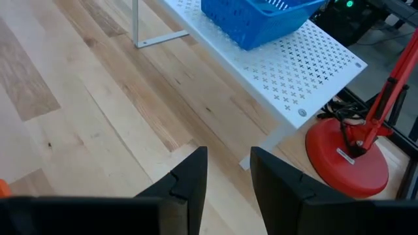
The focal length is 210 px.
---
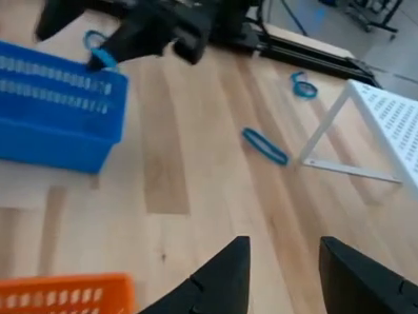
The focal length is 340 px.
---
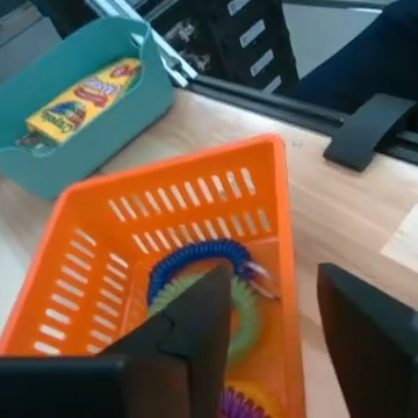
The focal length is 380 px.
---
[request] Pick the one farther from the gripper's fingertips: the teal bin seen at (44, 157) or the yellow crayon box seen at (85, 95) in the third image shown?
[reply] yellow crayon box
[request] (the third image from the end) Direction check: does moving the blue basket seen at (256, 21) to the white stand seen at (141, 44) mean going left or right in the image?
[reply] left
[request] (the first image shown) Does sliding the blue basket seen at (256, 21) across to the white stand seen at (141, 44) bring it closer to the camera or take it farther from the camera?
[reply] farther
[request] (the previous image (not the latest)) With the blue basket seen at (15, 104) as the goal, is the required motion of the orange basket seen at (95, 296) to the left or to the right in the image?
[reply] left
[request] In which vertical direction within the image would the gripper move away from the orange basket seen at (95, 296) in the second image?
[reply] up
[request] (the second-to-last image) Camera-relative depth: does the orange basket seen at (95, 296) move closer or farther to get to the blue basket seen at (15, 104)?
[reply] farther
